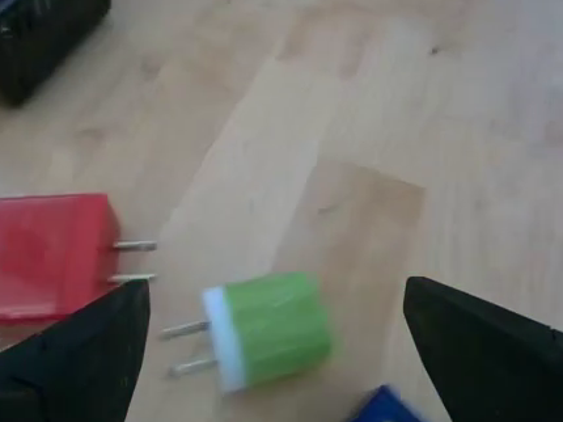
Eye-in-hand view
(1) Suppose the green plug located at (266, 330) and the red block located at (15, 258) swapped spots. In the image, which side of the green plug located at (266, 330) would the red block located at (15, 258) then be on: right or left?
Solution: Right.
(2) If the robot must leave behind whichever item appears nearer the top of the photo, which of the green plug located at (266, 330) or the red block located at (15, 258) does it take?
Solution: The green plug.
(3) Coming at the red block located at (15, 258) from the side opposite the green plug located at (266, 330): is that the right or left in the camera image?
Solution: Left.
